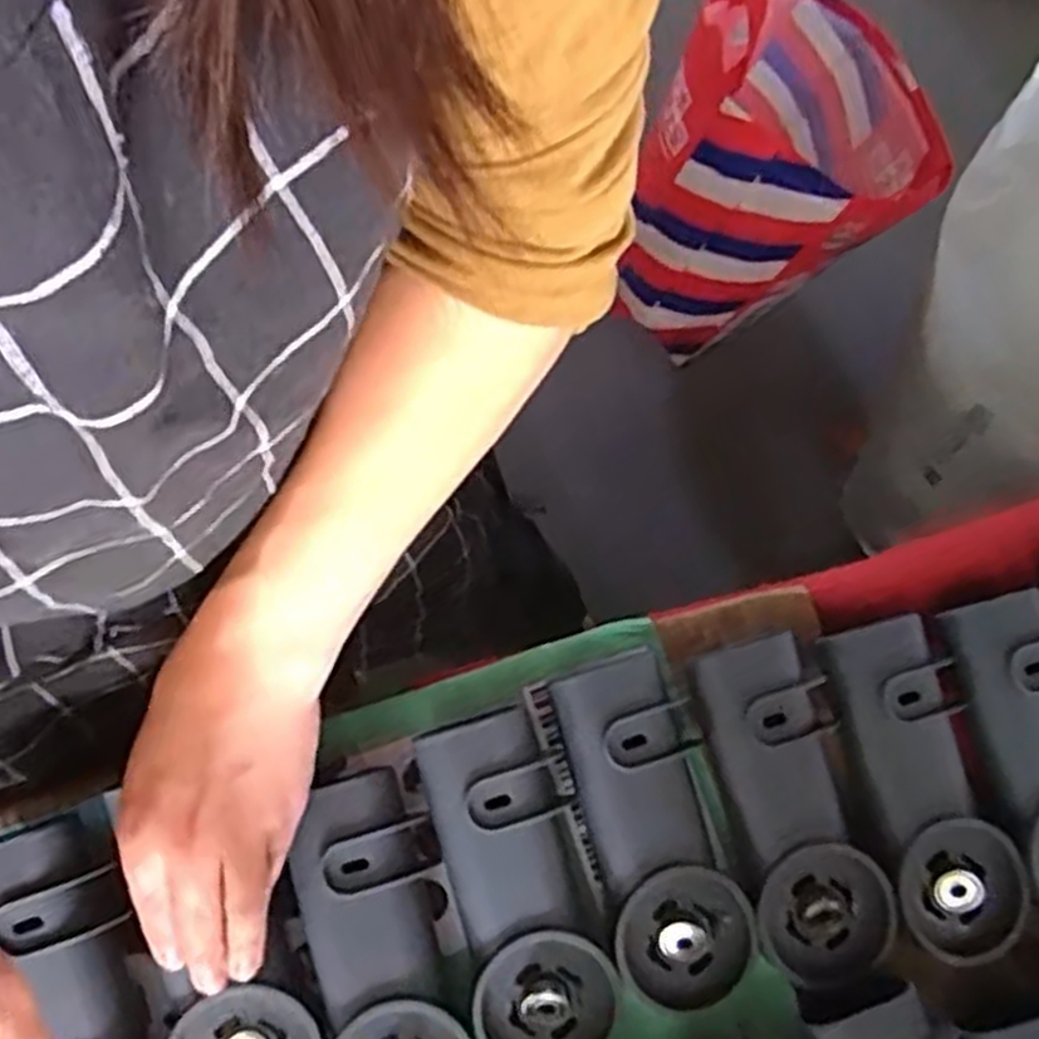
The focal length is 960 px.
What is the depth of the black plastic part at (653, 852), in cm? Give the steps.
Edge pixels: (586, 667), (707, 1007)
True size: about 16.8 cm
Size in the image = sqrt((707 - 586)^2 + (1007 - 667)^2) = 361 px
Distance = focal length * true size / size in the image = 960 * 16.8 / 361 = 44.7 cm
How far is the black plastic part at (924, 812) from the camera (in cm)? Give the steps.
Edge pixels: (875, 626), (984, 963)
True size: about 17.1 cm
Size in the image = sqrt((984 - 875)^2 + (963 - 626)^2) = 354 px
Distance = focal length * true size / size in the image = 960 * 17.1 / 354 = 46.4 cm
